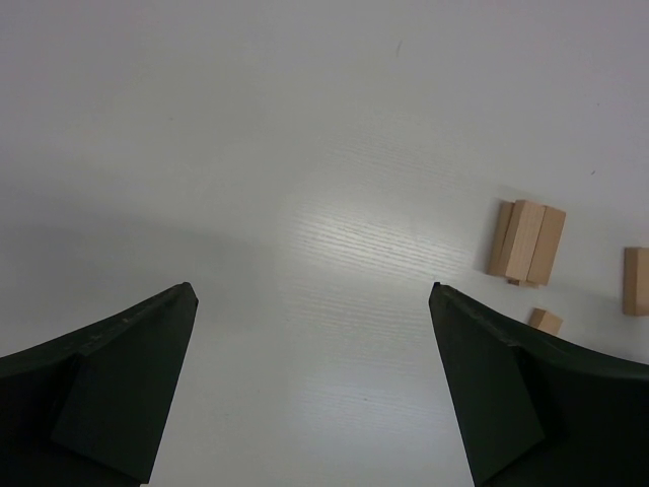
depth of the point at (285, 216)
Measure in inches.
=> 13.8 in
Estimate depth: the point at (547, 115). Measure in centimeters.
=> 40.5 cm
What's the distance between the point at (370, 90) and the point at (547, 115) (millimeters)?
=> 191 mm
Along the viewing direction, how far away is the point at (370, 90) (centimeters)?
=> 36.1 cm
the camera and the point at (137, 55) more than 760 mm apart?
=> no
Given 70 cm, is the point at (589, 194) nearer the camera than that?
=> yes
